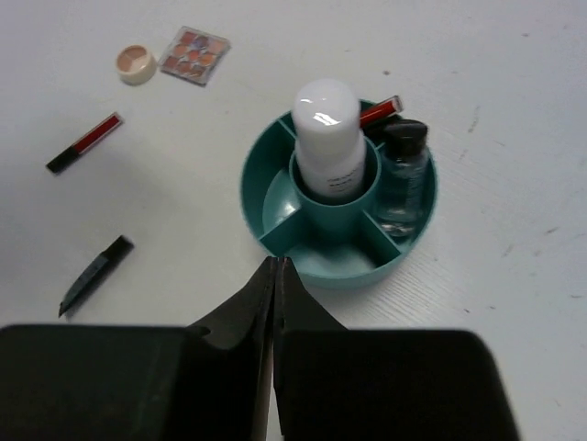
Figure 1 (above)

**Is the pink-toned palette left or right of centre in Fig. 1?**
Left

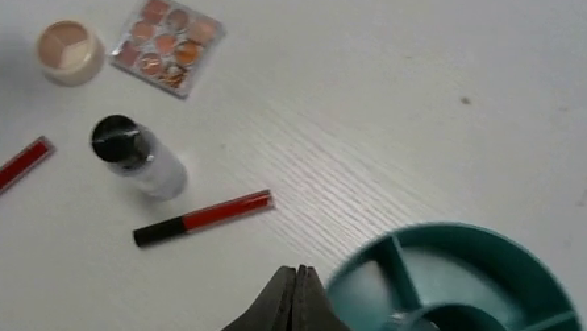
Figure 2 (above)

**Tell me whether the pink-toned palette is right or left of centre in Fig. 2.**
Left

